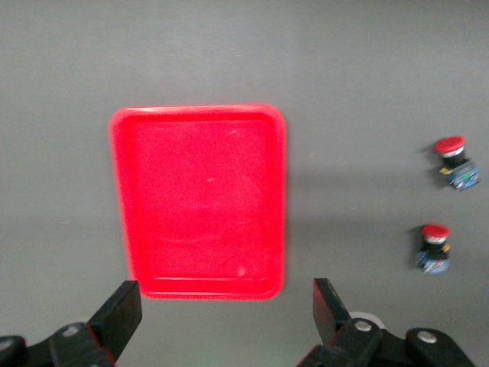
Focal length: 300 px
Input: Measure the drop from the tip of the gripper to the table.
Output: 13.2 in
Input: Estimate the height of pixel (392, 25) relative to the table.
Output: 0.0 in
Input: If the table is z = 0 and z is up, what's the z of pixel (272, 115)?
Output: 1.0 in
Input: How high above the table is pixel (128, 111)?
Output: 0.8 in
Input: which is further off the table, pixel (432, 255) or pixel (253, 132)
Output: pixel (432, 255)
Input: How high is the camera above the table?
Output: 18.7 in
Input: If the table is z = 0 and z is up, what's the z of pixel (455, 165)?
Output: 1.2 in
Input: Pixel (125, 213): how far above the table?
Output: 0.7 in
